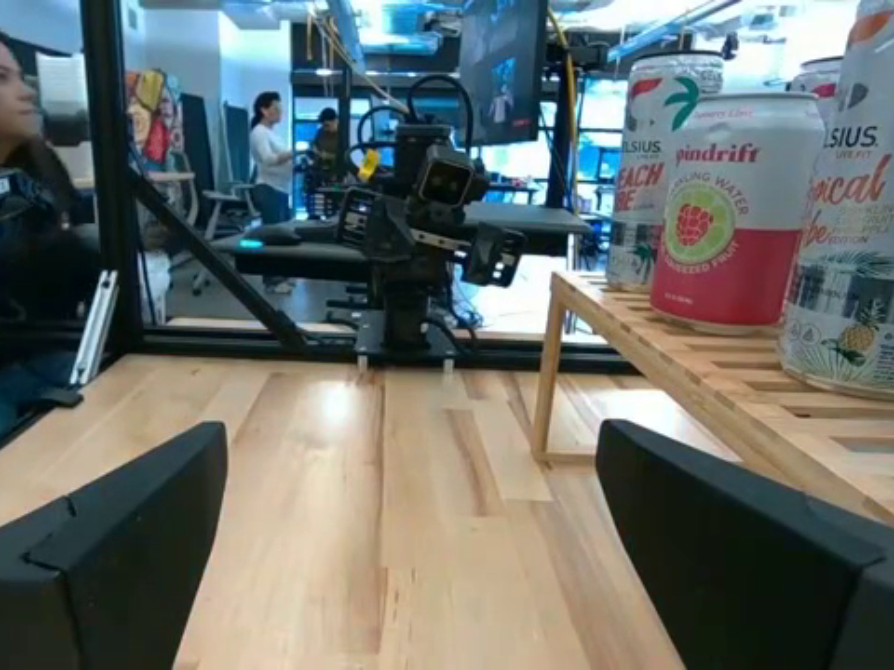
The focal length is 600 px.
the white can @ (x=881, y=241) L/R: right
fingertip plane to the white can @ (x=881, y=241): 0.124 meters
